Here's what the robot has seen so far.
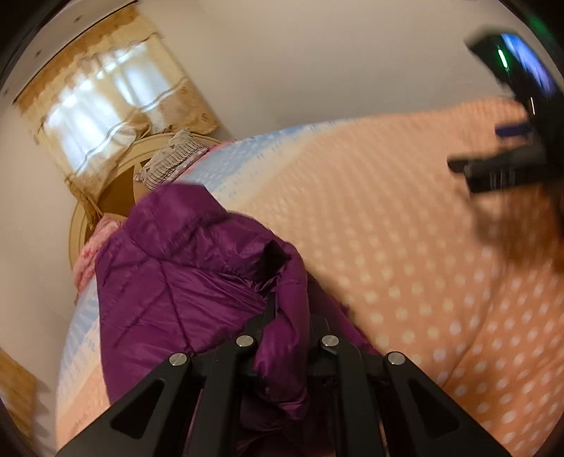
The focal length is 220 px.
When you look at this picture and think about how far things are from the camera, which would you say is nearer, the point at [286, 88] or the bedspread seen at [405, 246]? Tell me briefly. Closer: the bedspread seen at [405, 246]
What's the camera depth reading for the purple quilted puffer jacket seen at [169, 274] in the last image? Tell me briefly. 6.3 in or so.
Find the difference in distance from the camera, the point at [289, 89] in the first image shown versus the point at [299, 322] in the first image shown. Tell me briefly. Something like 52.6 in.
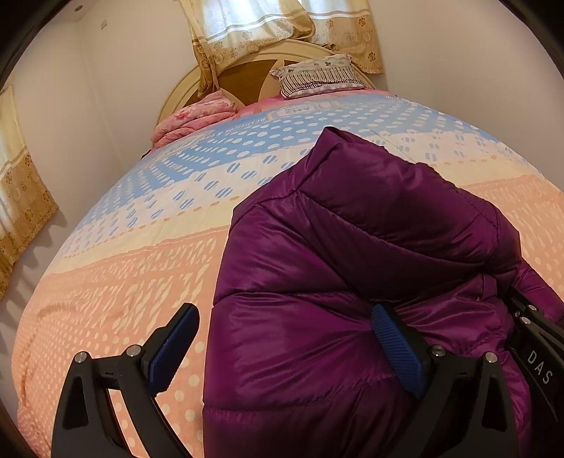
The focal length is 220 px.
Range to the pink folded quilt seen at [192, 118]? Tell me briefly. Maybe 42.3 in.
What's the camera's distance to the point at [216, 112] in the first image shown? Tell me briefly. 64.9 in, roughly.
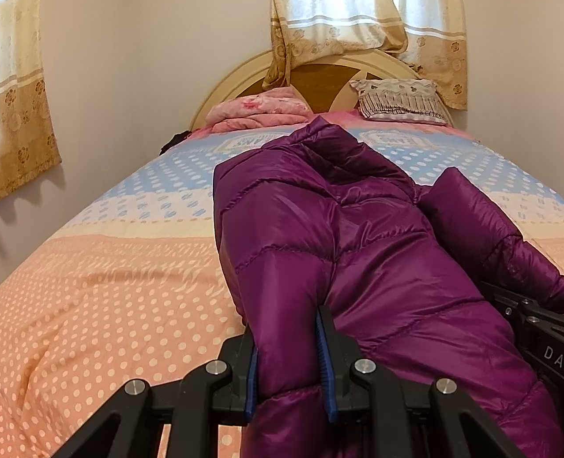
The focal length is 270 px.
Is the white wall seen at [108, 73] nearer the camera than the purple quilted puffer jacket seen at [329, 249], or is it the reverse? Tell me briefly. The purple quilted puffer jacket.
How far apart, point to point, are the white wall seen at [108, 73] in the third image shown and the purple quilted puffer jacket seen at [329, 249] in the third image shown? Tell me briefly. approx 84.8 in
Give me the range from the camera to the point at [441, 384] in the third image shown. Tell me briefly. Looks like 2.4 in.
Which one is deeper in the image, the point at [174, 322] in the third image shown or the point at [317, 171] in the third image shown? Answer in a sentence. The point at [174, 322] in the third image shown lies farther out.
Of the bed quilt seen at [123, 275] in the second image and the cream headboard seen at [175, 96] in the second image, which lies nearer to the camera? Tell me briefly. Looks like the bed quilt.
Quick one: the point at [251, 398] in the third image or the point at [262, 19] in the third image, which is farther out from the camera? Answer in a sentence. The farther one is the point at [262, 19] in the third image.
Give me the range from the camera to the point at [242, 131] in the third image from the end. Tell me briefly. Around 72.4 in.
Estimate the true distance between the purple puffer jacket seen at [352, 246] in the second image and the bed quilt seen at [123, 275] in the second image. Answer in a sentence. The distance is about 12.2 in.
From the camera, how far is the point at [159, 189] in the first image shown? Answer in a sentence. I'd say 7.3 in.
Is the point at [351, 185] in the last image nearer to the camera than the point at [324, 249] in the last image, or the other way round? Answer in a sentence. The point at [324, 249] in the last image sits closer.
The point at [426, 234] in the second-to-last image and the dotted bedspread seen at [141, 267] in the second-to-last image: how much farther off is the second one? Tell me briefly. Approximately 6.4 in.
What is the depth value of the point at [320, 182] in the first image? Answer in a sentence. I'd estimate 12.5 in.
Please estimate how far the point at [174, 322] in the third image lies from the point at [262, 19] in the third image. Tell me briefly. Approximately 76.7 in.
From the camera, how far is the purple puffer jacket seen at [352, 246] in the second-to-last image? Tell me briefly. 3.9 in from the camera.
